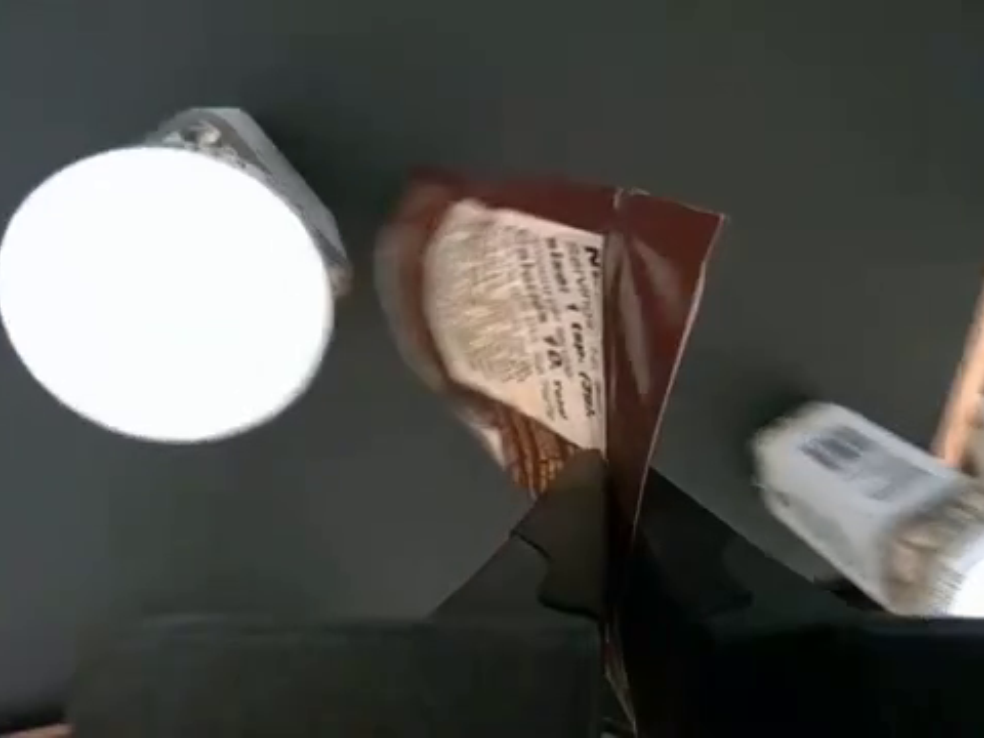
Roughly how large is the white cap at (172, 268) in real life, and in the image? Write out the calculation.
Actual size ≈ 4.3 cm
Opposite edges: (118, 431), (209, 159)
Size in pixels = √((209 - 118)² + (431 - 159)²) = 287 px
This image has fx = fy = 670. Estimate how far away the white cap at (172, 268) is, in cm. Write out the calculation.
Distance from the camera = focal length · actual size / size in pixels = 670 · 4.3 / 287 = 10.0 cm
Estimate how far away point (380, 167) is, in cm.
20.0
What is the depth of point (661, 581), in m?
0.07
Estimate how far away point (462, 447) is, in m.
0.24
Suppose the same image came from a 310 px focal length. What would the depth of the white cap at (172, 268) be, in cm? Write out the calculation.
Distance from the camera = focal length · actual size / size in pixels = 310 · 4.3 / 287 = 4.6 cm
